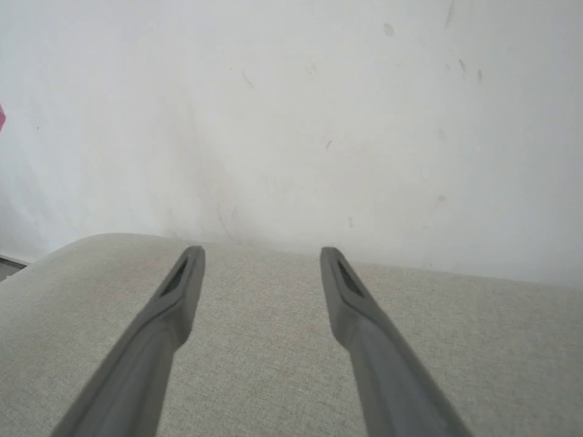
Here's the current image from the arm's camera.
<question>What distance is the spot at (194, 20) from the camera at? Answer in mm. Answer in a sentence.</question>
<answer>Along the camera's viewing axis, the spot at (194, 20) is 430 mm out.</answer>
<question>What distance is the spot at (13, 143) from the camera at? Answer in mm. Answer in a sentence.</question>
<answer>Along the camera's viewing axis, the spot at (13, 143) is 800 mm out.</answer>
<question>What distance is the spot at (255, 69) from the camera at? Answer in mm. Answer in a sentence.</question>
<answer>Along the camera's viewing axis, the spot at (255, 69) is 431 mm out.</answer>
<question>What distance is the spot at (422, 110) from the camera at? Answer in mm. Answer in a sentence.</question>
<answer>Along the camera's viewing axis, the spot at (422, 110) is 380 mm out.</answer>
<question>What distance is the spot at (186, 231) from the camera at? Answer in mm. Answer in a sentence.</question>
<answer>Along the camera's viewing axis, the spot at (186, 231) is 673 mm out.</answer>
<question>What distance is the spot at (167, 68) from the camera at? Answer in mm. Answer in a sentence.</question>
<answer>Along the camera's viewing axis, the spot at (167, 68) is 485 mm out.</answer>
